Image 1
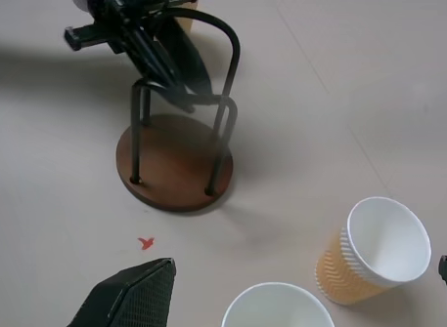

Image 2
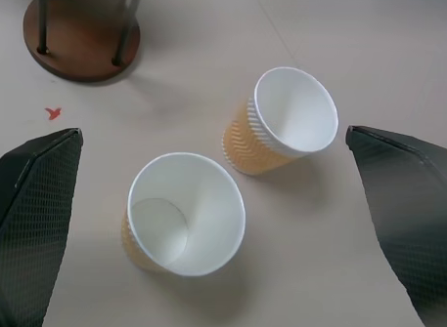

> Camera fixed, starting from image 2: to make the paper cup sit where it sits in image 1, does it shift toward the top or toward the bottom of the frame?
toward the bottom
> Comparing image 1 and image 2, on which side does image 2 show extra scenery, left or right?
right
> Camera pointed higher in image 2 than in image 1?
no
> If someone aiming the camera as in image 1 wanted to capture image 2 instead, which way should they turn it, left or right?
right
